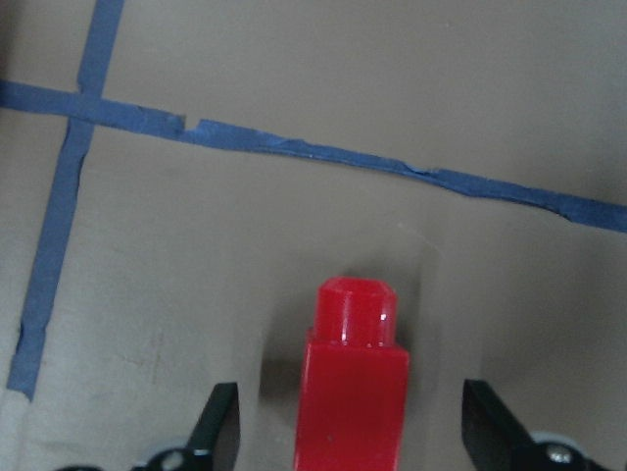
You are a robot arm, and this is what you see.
I want the one farther from the camera, the point at (313, 392) or the point at (154, 193).
point at (154, 193)
Estimate depth: the point at (534, 300). Use centimeters.
17
From the camera's point of view, is the point at (83, 61) more than 20 centimetres away? (yes/no)
no
the depth at the point at (60, 370)? Use centimeters.
16
